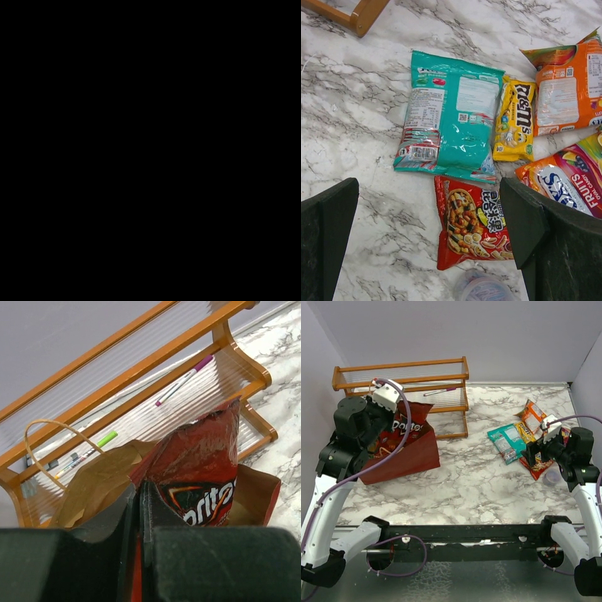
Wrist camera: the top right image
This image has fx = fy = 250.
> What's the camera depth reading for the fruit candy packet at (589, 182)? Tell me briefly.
32.6 centimeters from the camera.
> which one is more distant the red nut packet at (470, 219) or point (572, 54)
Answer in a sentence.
My answer is point (572, 54).
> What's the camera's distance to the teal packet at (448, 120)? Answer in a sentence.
The camera is 32.0 centimeters from the teal packet at (448, 120).
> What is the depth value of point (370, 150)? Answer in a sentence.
The camera is 33.2 centimeters from point (370, 150).
